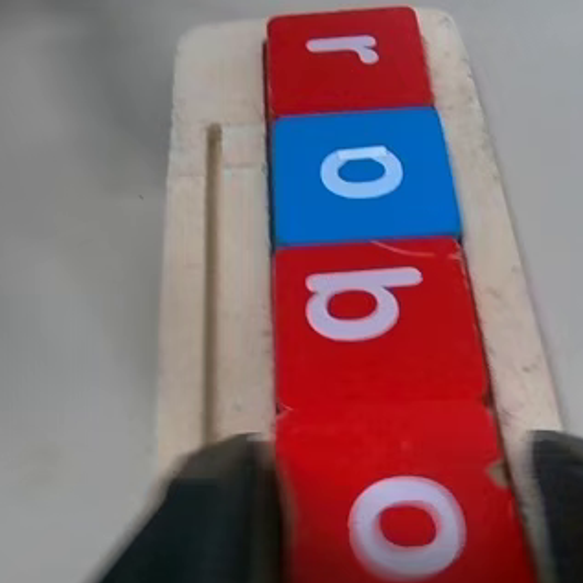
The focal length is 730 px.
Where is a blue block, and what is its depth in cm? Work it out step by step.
Location: (357, 175)
Edges: (271, 183), (449, 171)
Apparent size = √((449 - 271)² + (183 - 171)²) = 178 px
Real size ≈ 3.1 cm
Depth = focal length · real size / apparent size = 730 · 3.1 / 178 = 12.7 cm
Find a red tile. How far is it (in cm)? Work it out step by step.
Location: (331, 61)
Edges: (267, 67), (423, 55)
Apparent size = √((423 - 267)² + (67 - 55)²) = 156 px
Real size ≈ 3.1 cm
Depth = focal length · real size / apparent size = 730 · 3.1 / 156 = 14.5 cm
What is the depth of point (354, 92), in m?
0.137
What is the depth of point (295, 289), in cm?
11.5
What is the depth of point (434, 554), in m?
0.092
